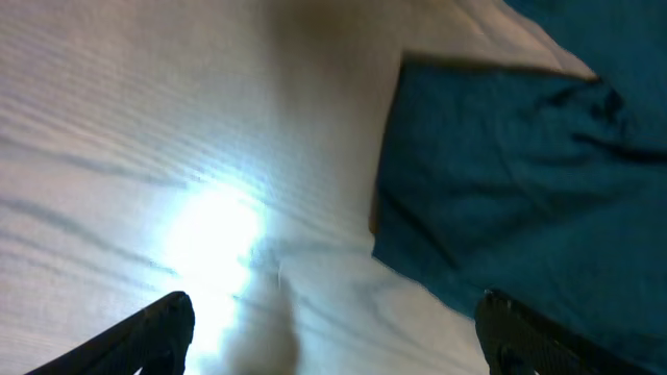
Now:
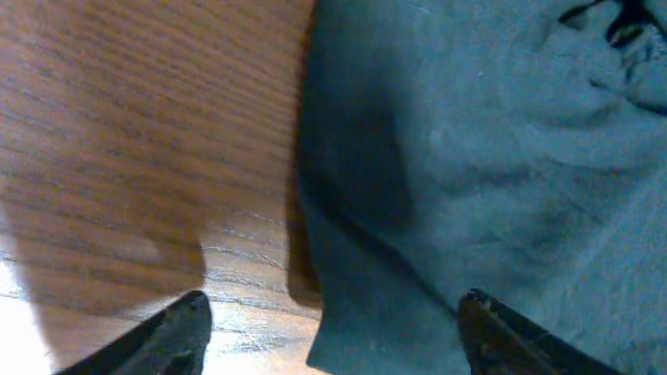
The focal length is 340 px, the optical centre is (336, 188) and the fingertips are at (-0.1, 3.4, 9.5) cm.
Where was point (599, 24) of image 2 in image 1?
[585, 102]
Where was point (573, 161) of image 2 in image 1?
[552, 186]
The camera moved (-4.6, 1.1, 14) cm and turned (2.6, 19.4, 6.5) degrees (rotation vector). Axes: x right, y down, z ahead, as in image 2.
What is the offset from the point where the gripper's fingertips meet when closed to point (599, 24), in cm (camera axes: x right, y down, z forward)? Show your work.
Same point in image 1: (585, 102)
Lens distortion: small
Without the rotation = (585, 102) rotated by (-2.6, -19.4, -6.5) degrees = (429, 113)
Parallax in x = 429 − 599 = -170 px
Pixels from centre = 429 − 336 = 93 px
Depth = (focal length × move right − pixels from centre × move ahead) ÷ parallax = (340 × (-4.6) − 93 × 14) ÷ (-170) = (-1564 − 1302) ÷ (-170) = -2866 ÷ (-170) = 16.9 cm
Right of the camera ≈ 13.3 cm
Down from the camera ≈ -8.2 cm
From the fingertips = (right, down, depth) − fingertips = (13.3, -8.2, 16.9) − (-0.1, 3.4, 9.5) = (13.4, -11.6, 7.4) cm
Is that point where the fingertips would close? no
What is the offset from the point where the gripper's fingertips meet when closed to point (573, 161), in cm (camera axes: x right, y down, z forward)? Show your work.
Same point in image 1: (552, 186)
Lens distortion: small
Without the rotation = (552, 186) rotated by (-2.6, -19.4, -6.5) degrees = (414, 186)
Parallax in x = 414 − 573 = -159 px
Pixels from centre = 414 − 336 = 78 px
Depth = (focal length × move right − pixels from centre × move ahead) ÷ parallax = (340 × (-4.6) − 78 × 14) ÷ (-159) = (-1564 − 1092) ÷ (-159) = -2656 ÷ (-159) = 16.7 cm
Right of the camera ≈ 11.8 cm
Down from the camera ≈ -1.3 cm
From the fingertips = (right, down, depth) − fingertips = (11.8, -1.3, 16.7) − (-0.1, 3.4, 9.5) = (11.9, -4.7, 7.2) cm
Is that point where the fingertips would close? no
